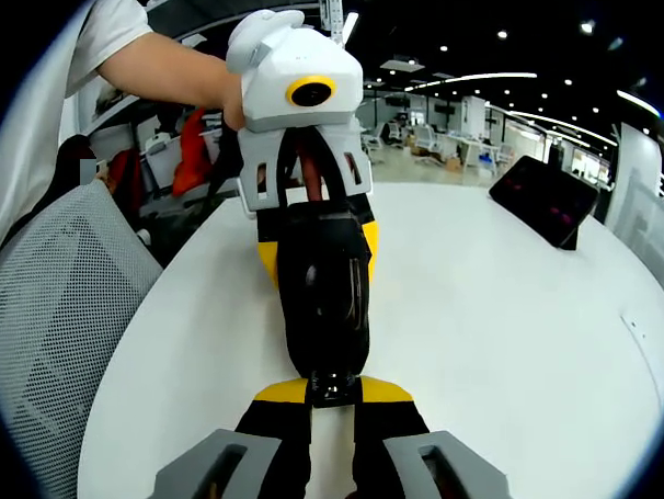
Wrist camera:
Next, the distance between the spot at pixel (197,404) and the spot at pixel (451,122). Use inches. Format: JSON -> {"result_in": 243.7}
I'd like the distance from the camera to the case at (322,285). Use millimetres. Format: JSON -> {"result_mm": 109}
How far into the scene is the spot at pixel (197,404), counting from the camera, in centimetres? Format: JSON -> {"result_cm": 10.8}
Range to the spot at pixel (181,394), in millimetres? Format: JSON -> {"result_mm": 112}
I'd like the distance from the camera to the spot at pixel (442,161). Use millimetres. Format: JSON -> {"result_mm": 3725}
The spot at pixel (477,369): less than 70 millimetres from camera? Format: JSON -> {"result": false}
